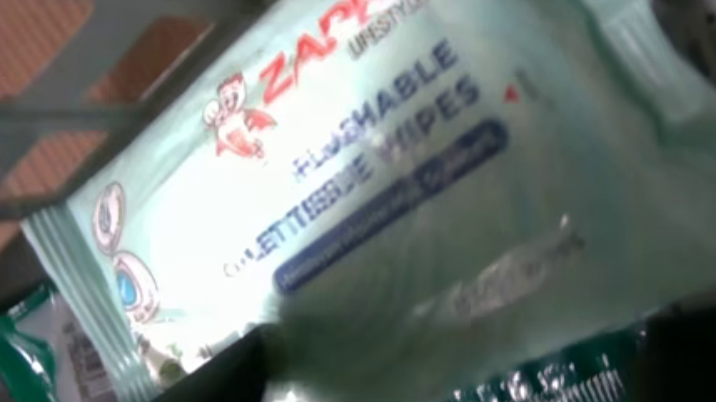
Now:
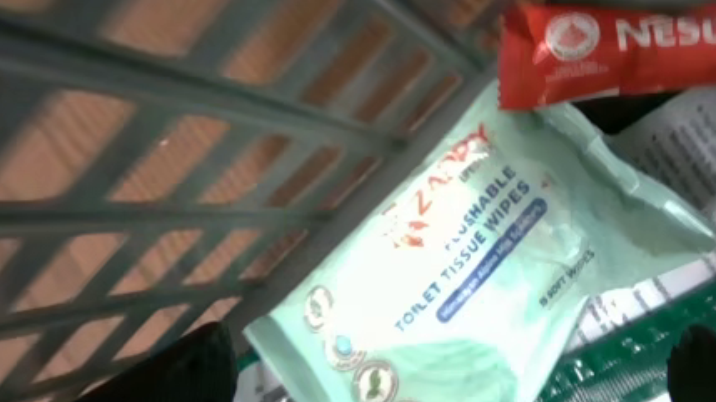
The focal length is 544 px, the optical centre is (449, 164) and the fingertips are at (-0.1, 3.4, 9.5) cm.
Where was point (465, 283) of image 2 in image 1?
[324, 240]
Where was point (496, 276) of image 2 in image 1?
[380, 244]
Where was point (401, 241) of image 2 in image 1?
[228, 140]
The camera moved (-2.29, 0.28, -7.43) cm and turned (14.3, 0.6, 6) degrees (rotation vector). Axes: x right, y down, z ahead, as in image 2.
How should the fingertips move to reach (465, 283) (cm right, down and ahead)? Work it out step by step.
Same point in image 1: (324, 240)
Lens distortion: small
Corrected for the turn = (324, 240) rotated by (-14.3, -0.6, -6) degrees = (325, 401)
Shift in x = 325 - 465 = -140 px
Pixels from centre = 325 - 449 = -124 px
Depth = (focal length · move right - pixels from centre · move ahead) / shift = (544 · (-2.29) - (-124) · (-7.43)) / (-140) = (-1245.76 - 921.32) / (-140) = -2167.08 / (-140) = 15.5 cm
Right of the camera = (x - centre x) · depth / focal length = (465 - 449) · 15.5 / 544 = 0.5 cm
Down from the camera = (y - centre y) · depth / focal length = (283 - 164) · 15.5 / 544 = 3.4 cm
From the fingertips = (right, down, depth) - fingertips = (0.5, 3.4, 15.5) - (-0.1, 3.4, 9.5) = (0.6, 0.0, 6.0) cm
Between the fingers? no
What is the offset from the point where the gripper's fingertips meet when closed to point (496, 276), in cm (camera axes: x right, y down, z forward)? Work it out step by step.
Same point in image 1: (380, 244)
Lens distortion: small
Corrected for the turn = (380, 244) rotated by (-14.3, -0.6, -6) degrees = (386, 399)
Shift in y = 399 - 276 = 123 px
Pixels from centre = 399 - 164 = 235 px
Depth = (focal length · move down - pixels from centre · move ahead) / shift = (544 · 0.28 - 235 · (-7.43)) / 123 = (152.32 - (-1746.05)) / 123 = 1898.37 / 123 = 15.4 cm
Right of the camera = (x - centre x) · depth / focal length = (496 - 449) · 15.4 / 544 = 1.3 cm
Down from the camera = (y - centre y) · depth / focal length = (276 - 164) · 15.4 / 544 = 3.2 cm
From the fingertips = (right, down, depth) - fingertips = (1.3, 3.2, 15.4) - (-0.1, 3.4, 9.5) = (1.4, -0.2, 5.9) cm
Between the fingers? no
